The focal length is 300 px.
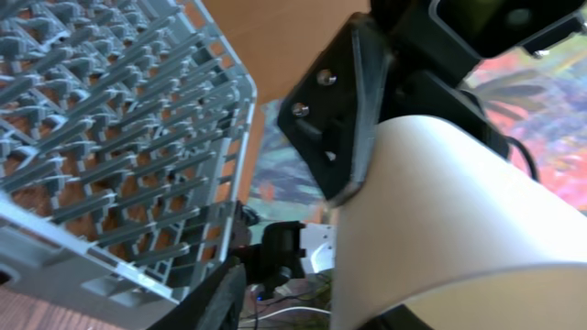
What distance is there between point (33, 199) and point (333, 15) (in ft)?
2.24

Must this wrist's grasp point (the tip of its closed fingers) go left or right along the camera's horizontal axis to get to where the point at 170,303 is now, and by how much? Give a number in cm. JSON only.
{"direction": "left", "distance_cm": 12.4}

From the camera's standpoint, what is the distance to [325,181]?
11.0 centimetres

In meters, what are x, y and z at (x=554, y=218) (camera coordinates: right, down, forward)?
(0.060, 0.012, 0.068)

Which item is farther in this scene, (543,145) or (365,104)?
(543,145)

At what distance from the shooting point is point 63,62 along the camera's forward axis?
357mm

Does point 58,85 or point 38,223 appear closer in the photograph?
point 38,223

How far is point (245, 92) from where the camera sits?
0.65 metres

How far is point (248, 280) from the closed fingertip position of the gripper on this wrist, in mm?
387

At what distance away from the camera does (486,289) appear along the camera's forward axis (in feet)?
0.31

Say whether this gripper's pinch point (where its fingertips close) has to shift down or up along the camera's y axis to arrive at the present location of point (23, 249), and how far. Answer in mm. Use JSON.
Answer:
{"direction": "down", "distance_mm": 32}

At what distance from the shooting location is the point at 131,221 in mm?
382

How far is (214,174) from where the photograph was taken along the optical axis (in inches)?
18.11

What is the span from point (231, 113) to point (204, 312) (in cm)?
59.2

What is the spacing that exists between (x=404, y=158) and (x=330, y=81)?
1.90 inches

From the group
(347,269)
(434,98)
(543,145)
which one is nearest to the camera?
(347,269)

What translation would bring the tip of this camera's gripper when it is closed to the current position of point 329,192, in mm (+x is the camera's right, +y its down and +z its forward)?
(13, -24, 9)

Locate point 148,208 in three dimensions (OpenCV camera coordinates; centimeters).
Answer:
(-20.4, 6.0, 41.4)

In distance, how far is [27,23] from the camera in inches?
13.15

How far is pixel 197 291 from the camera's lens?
0.227 feet

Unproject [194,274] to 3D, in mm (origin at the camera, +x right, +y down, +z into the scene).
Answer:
(-124, 136, 370)

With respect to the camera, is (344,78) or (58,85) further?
(58,85)

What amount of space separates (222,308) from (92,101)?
389mm

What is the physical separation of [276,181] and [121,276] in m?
0.80

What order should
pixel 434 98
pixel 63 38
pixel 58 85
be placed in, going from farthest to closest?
pixel 63 38 → pixel 58 85 → pixel 434 98

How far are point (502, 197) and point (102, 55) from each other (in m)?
0.50

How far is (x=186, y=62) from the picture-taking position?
21.36 inches
